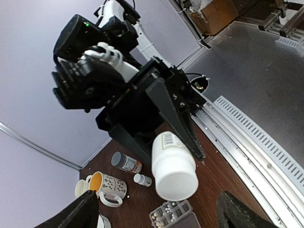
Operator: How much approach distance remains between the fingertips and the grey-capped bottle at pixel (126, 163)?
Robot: 340 mm.
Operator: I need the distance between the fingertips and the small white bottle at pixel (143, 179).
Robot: 413 mm.
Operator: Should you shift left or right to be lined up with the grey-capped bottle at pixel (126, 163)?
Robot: Left.
